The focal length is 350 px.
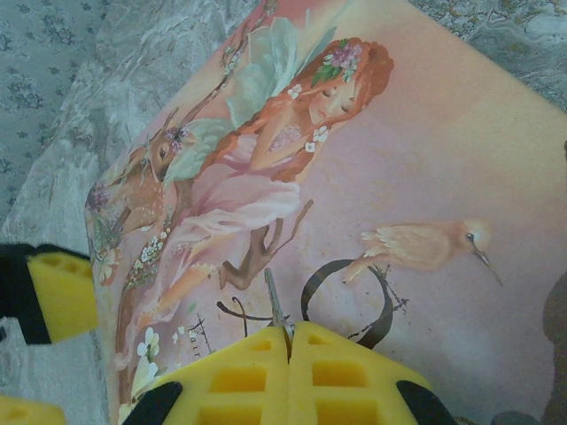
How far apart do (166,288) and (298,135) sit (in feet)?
0.259

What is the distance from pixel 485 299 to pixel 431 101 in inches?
2.12

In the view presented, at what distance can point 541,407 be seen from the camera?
0.065 metres

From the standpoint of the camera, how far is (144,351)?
5.31 inches

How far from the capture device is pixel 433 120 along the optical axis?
0.306 feet

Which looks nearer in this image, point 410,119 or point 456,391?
point 456,391

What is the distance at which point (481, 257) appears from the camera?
0.078m

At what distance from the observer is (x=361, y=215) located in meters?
0.098

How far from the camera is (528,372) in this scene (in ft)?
0.223

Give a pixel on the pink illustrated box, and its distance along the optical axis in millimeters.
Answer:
(416, 159), 93 millimeters

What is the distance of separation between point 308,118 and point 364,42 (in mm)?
30

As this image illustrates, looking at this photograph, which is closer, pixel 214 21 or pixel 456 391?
pixel 456 391

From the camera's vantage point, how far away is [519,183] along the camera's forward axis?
0.255ft

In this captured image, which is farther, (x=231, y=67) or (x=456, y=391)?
(x=231, y=67)

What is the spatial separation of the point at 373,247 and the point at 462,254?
0.071ft

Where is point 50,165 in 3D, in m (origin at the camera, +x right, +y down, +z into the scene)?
(-0.327, -0.067, 0.479)

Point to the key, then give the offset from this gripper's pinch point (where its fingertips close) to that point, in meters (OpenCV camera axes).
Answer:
[278,305], offset (-0.003, -0.007, 0.012)

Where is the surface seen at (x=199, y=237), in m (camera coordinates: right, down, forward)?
(-0.033, 0.010, 0.134)

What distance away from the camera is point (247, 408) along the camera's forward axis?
5.9 cm
